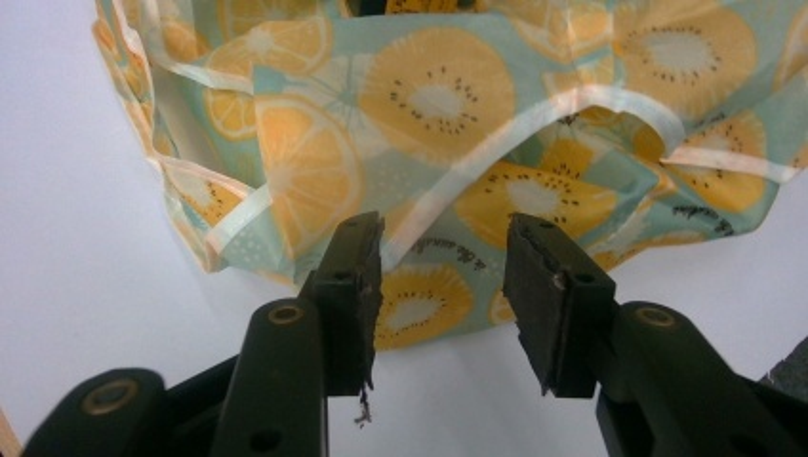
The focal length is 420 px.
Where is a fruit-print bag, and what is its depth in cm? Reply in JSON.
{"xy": [605, 117], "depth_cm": 13.4}
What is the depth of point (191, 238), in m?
0.163
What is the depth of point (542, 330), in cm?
8.4
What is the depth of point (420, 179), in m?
0.125
